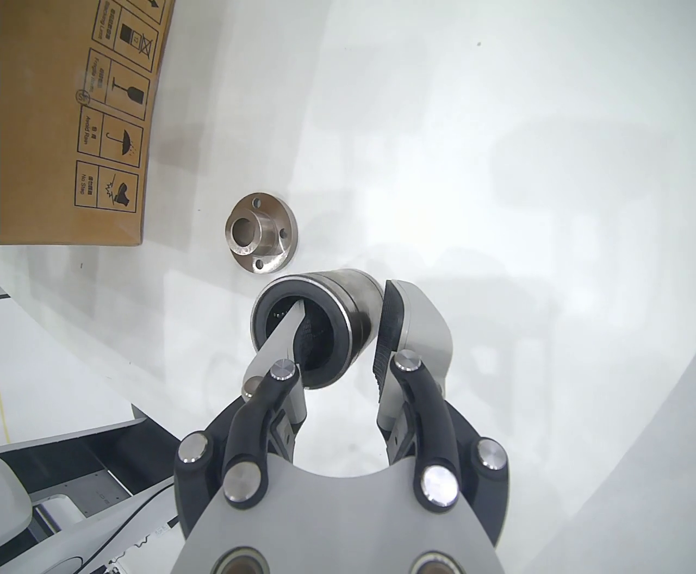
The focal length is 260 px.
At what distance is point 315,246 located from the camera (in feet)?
0.60

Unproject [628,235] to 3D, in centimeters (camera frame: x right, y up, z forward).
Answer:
(13.8, 2.6, 12.4)

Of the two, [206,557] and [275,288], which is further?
[275,288]

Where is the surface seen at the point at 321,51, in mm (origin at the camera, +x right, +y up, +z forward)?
(-18, 151, 160)

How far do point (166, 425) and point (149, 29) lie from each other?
14.12 inches

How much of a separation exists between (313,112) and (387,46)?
5.8 centimetres

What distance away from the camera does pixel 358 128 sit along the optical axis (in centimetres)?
16.0

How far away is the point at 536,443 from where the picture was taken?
15.3 centimetres

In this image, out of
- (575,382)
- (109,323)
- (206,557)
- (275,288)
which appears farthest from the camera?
(109,323)

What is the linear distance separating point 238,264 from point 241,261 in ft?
0.05

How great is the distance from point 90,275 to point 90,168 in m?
0.15

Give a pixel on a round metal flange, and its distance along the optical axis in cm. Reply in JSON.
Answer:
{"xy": [261, 234], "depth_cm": 16.9}

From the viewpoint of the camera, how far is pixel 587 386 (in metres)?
0.14

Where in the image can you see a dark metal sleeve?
(325, 294)

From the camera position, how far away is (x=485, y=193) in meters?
0.14

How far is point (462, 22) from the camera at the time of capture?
13.3cm

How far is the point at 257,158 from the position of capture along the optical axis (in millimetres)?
188

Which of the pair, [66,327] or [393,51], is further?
[66,327]

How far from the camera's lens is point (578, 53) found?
0.12 m
